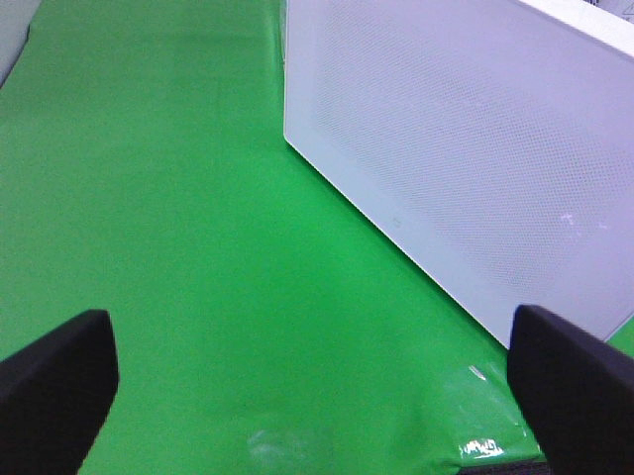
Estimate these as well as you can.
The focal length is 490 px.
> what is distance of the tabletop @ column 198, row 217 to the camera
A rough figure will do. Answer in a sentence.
From where the picture was taken, the tabletop @ column 198, row 217 is about 447 millimetres away.
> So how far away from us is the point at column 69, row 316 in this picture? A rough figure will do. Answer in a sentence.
In camera coordinates, the point at column 69, row 316 has a depth of 374 millimetres.
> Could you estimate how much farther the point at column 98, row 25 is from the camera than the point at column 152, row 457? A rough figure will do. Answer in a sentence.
From the viewpoint, the point at column 98, row 25 is farther than the point at column 152, row 457 by approximately 342 millimetres.
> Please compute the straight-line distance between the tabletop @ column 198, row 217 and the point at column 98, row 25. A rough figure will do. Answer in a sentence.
The distance from the tabletop @ column 198, row 217 to the point at column 98, row 25 is 377 millimetres.
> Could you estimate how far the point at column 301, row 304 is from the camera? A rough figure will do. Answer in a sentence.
The range from the camera to the point at column 301, row 304 is 393 millimetres.
